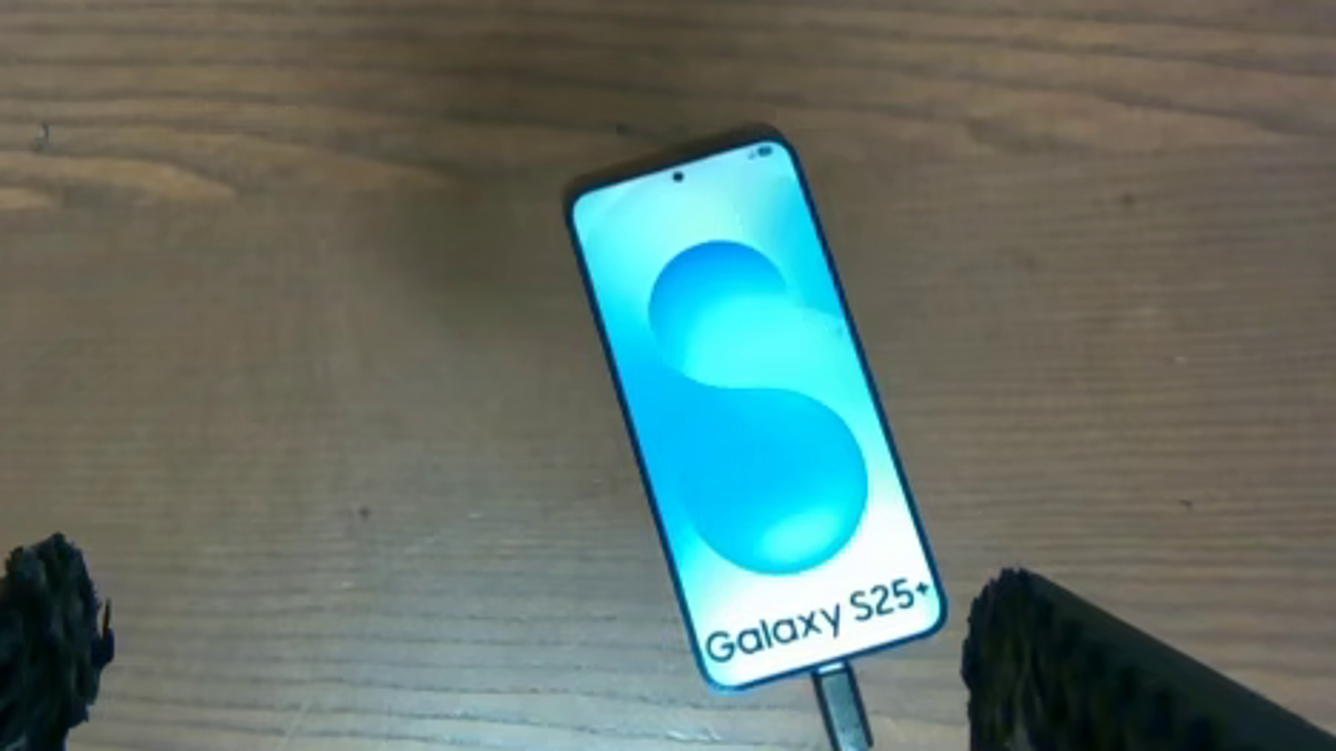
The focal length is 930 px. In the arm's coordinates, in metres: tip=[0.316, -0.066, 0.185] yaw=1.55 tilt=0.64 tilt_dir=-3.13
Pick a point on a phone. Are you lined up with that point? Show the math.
Phone: pixel (743, 384)
Where the gripper would land if it went straight down: (543, 520)
Offset right in the picture ≈ 0.060 m
Offset up in the picture ≈ 0.042 m
Picture right, in the arm's axes = (cos(yaw), sin(yaw)) = (cos(1.55), sin(1.55)) = (0.021, 1.000)
Picture up, in the arm's axes = (-sin(yaw), cos(yaw)) = (-1.000, 0.021)
Move = offset right * picture right + offset up * picture up = 0.060 * (0.021, 1.000) + 0.042 * (-1.000, 0.021) = (-0.041, 0.061) m
New position = tip + move = (0.316, -0.066) + (-0.041, 0.061) = (0.275, -0.005) m
Distance to move = sqrt((-0.041)^2 + 0.061^2) = 0.073 m
Lined up (within 0.02 m)? 0.073 >= 0.02, so no
